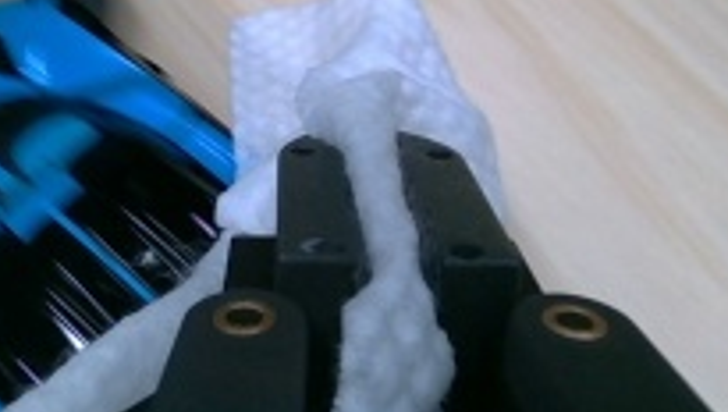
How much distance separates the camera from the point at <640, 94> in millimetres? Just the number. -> 169
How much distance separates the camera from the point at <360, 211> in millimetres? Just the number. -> 84
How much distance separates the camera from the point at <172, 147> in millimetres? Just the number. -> 123
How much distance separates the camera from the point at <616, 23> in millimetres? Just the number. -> 176
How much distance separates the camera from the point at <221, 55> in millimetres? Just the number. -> 163
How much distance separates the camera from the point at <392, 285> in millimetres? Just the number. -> 77
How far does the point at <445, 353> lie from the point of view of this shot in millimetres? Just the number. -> 76
